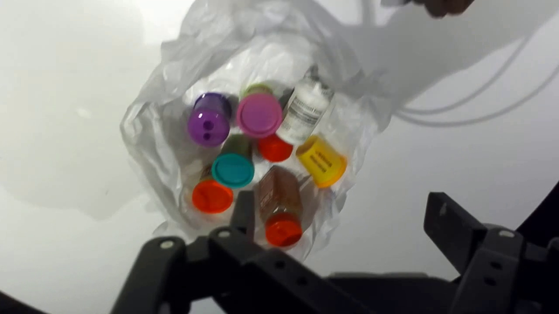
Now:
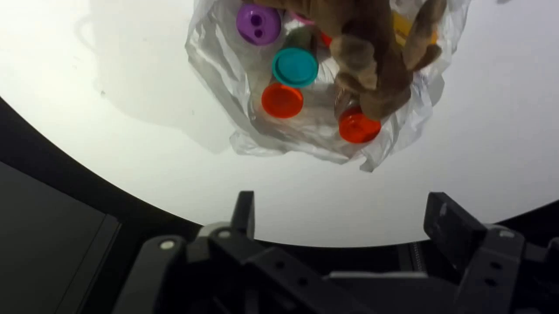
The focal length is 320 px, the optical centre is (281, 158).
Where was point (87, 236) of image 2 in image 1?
out of view
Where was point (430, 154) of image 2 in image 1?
[330, 255]
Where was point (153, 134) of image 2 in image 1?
[47, 209]
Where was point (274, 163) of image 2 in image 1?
hidden
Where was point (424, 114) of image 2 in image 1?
[333, 224]
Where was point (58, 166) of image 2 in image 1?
out of view
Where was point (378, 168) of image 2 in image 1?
hidden
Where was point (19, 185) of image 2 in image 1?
out of view
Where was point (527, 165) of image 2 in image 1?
[401, 270]
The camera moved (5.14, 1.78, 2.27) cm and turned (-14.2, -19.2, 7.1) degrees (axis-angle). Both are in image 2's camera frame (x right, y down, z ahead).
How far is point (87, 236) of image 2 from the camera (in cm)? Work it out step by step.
Match in image 1: out of view, so can't triangulate
Depth by eye ≈ 229.1 cm
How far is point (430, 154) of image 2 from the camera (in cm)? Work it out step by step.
Match in image 1: (330, 255)
Lens distortion: small
With the camera's turn undone = (330, 255) rotated by (14.2, 19.2, -7.1) degrees = (454, 165)
Disparity in x = 454 − 430 = 24 px
Pixels from centre = 454 − 281 = 173 px
Depth = (focal length × move right − pixels from centre × move ahead) / disparity = (320 × 5.14 − 173 × 2.27) / 24 = (1644.8 − 392.71) / 24 = 1252.09 / 24 = 52.2 cm
